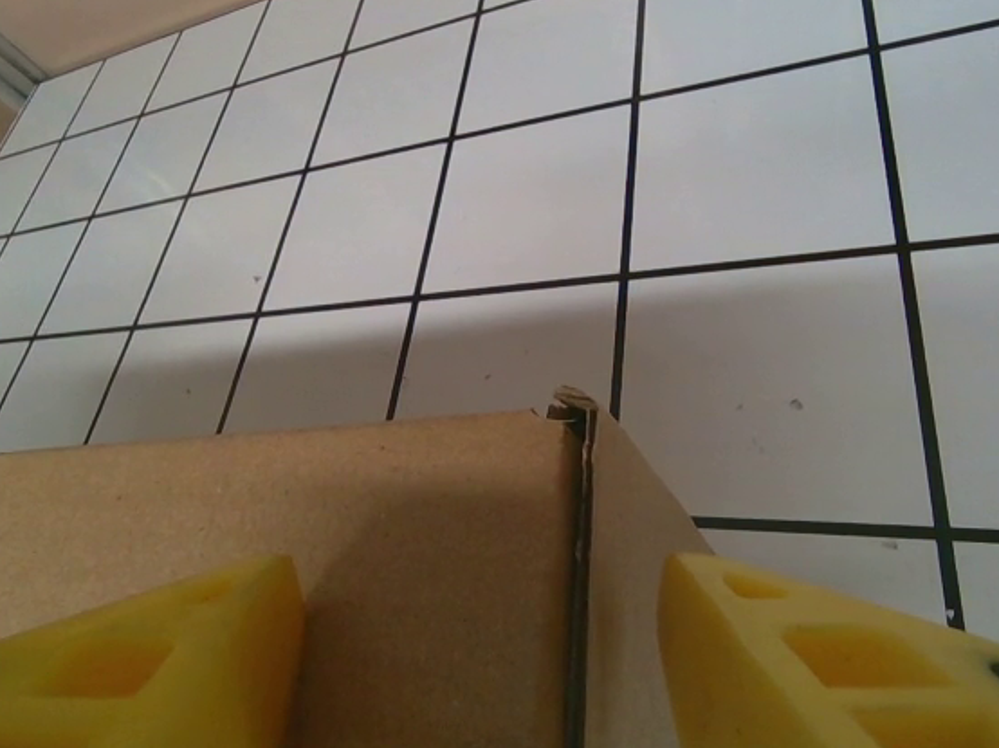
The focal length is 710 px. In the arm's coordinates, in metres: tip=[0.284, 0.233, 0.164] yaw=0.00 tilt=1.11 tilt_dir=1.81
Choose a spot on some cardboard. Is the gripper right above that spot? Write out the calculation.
Cardboard: at (476, 556)
Going straight down, the gripper lands at: (478, 596)
Offset right in the picture ≈ 0.003 m
Offset up in the picture ≈ 0.003 m
Picture right, in the arm's axes = (cos(yaw), sin(yaw)) = (cos(0.00), sin(0.00)) = (1.000, 0.000)
Picture up, in the arm's axes = (-sin(yaw), cos(yaw)) = (0.000, 1.000)
Move = offset right · picture right + offset up · picture up = 0.003 · (1.000, 0.000) + 0.003 · (0.000, 1.000) = (0.003, 0.003) m
New position = tip + move = (0.284, 0.233) + (0.003, 0.003) = (0.287, 0.236) m
Length of the move = √(0.003² + 0.003²) = 0.004 m
Lined up (within 0.02 m)? 0.004 < 0.02, so yes
